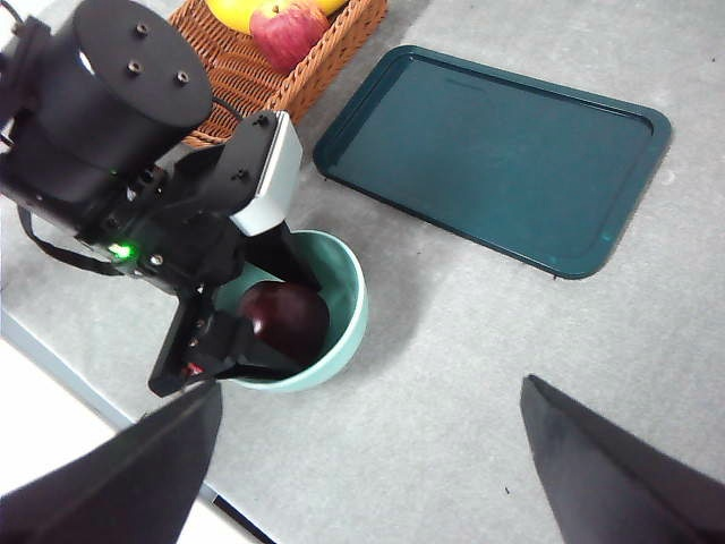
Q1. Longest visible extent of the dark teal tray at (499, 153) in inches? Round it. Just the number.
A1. 11

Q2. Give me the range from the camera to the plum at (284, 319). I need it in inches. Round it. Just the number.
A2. 13

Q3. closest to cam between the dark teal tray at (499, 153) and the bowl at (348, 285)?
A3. bowl

